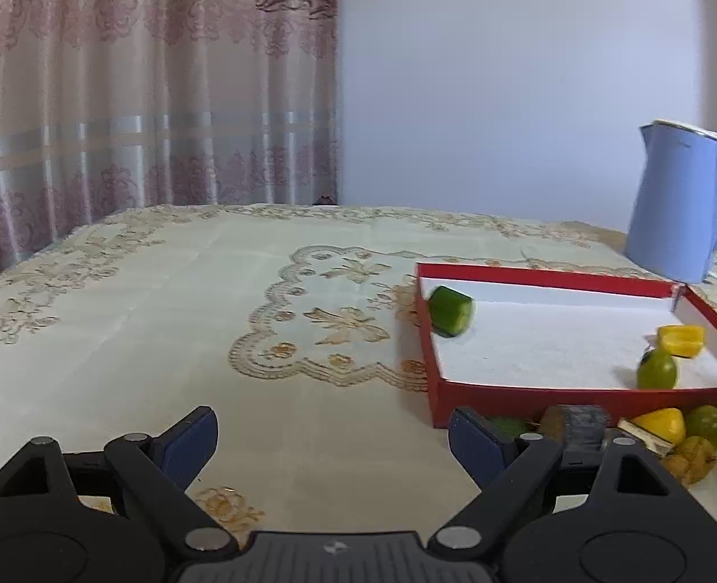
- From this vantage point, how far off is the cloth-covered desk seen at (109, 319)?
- About 34.1cm
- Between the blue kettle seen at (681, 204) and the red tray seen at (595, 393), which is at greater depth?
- The blue kettle
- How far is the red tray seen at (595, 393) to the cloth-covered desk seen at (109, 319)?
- About 38.7cm
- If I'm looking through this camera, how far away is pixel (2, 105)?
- About 52.1cm
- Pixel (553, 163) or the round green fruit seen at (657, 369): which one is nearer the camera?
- The round green fruit seen at (657, 369)
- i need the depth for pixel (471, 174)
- About 127.0cm
